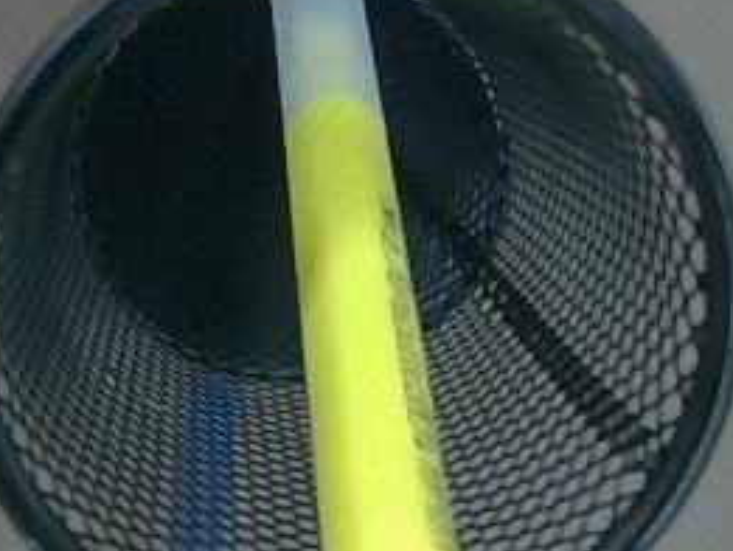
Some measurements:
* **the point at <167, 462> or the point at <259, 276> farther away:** point at <259, 276>
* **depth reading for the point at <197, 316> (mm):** 243
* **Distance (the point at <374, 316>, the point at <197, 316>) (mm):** 84
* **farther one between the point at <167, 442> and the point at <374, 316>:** point at <167, 442>
